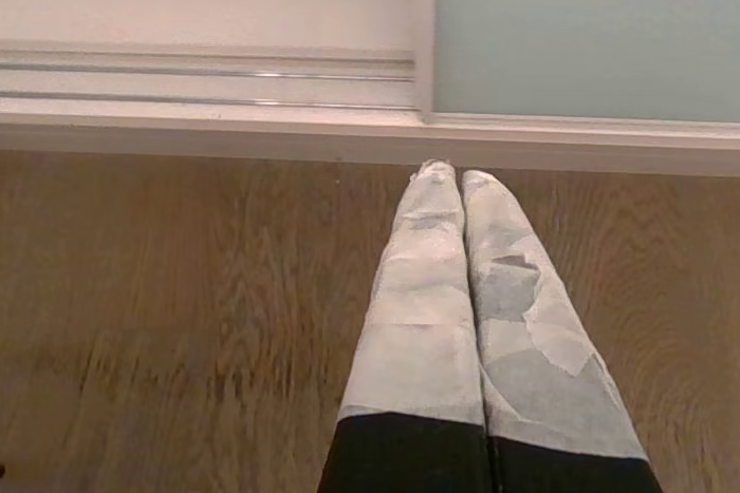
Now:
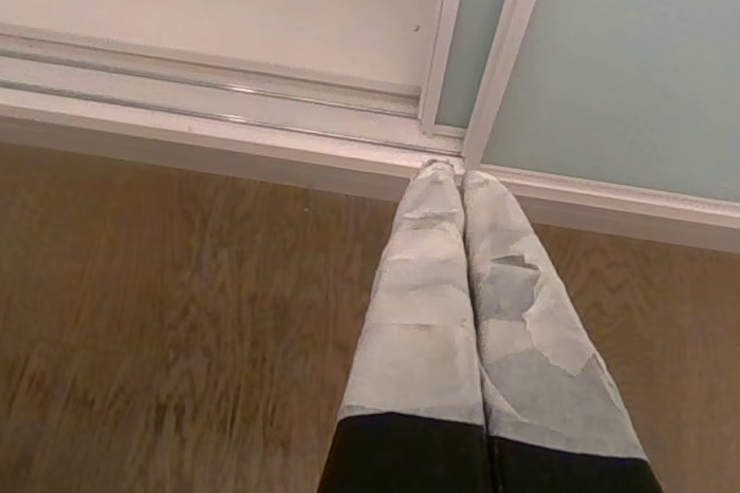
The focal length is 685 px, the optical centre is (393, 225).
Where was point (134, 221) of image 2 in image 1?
[177, 209]
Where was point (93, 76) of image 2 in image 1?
[125, 78]
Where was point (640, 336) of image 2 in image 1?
[675, 267]
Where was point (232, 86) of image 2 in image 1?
[254, 72]
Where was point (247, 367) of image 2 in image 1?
[297, 333]
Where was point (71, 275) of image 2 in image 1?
[124, 265]
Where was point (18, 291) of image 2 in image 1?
[78, 285]
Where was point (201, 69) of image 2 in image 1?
[224, 59]
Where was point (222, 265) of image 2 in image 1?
[263, 241]
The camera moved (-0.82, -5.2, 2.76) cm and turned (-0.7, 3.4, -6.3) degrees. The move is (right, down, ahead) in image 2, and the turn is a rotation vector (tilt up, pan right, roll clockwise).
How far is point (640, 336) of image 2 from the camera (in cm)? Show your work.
In image 1: (675, 267)
Lens distortion: small
With the camera's turn undone = (675, 267) rotated by (0.7, -3.4, 6.3) degrees = (623, 286)
Parallax in y = 286 - 336 = -50 px
Pixels from centre = 286 - 225 = 61 px
Depth = (focal length · move down - pixels from centre · move ahead) / parallax = (685 · (-5.2) - 61 · 2.76) / (-50) = (-3562 - 168.36) / (-50) = -3730.36 / (-50) = 74.6 cm
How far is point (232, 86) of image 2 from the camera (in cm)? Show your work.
In image 1: (254, 72)
Lens distortion: small
With the camera's turn undone = (254, 72) rotated by (0.7, -3.4, 6.3) degrees = (229, 44)
Parallax in y = 44 - 86 = -42 px
Pixels from centre = 44 - 225 = -181 px
Depth = (focal length · move down - pixels from centre · move ahead) / parallax = (685 · (-5.2) - (-181) · 2.76) / (-42) = (-3562 - (-499.56)) / (-42) = -3062.44 / (-42) = 72.9 cm
